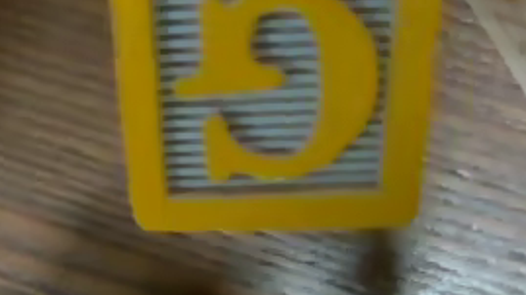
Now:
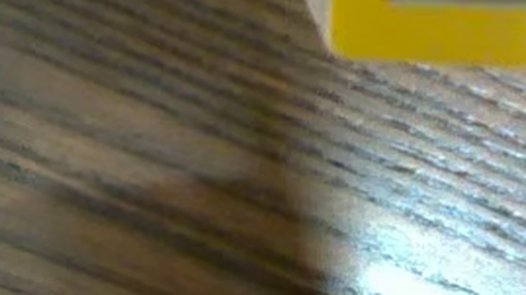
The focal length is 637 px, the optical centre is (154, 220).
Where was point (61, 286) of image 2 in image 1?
out of view
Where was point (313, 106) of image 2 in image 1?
hidden
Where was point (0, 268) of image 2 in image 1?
out of view
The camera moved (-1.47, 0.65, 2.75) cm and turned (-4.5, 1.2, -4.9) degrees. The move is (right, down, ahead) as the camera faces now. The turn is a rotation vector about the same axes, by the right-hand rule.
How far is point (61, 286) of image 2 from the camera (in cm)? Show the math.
Match in image 1: out of view, so can't triangulate
Depth ≈ 9.5 cm
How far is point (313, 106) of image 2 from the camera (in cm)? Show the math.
Match in image 1: hidden, so can't triangulate
Depth ≈ 7.7 cm
